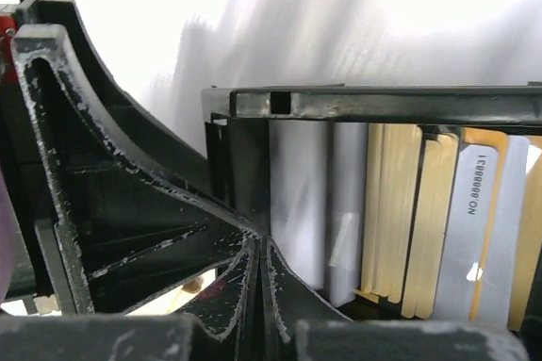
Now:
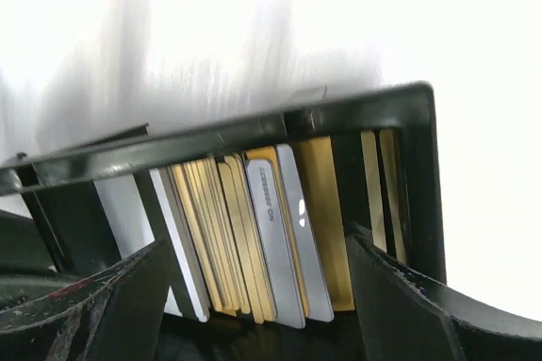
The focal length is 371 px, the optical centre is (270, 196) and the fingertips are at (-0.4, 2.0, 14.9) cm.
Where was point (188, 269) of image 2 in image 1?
[350, 242]
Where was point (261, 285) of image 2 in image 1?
[426, 278]
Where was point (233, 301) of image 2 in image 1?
[384, 286]
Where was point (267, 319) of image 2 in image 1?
[418, 316]
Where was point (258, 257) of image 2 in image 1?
[435, 248]
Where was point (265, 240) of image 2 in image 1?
[450, 233]
